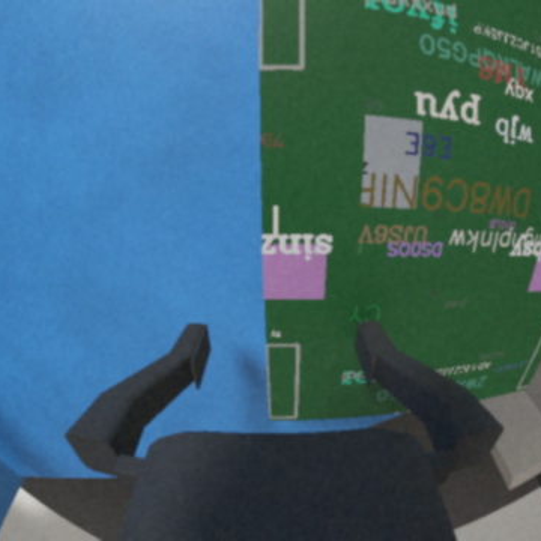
- How far does the book sit to either side of the jaws? Roughly is fine.
- 5 centimetres to the right
- How far does pixel (200, 66) sit to either side of the jaws? Roughly is fine.
- 3 centimetres to the left
- How far does pixel (59, 296) sit to either side of the jaws? Roughly is fine.
- 14 centimetres to the left
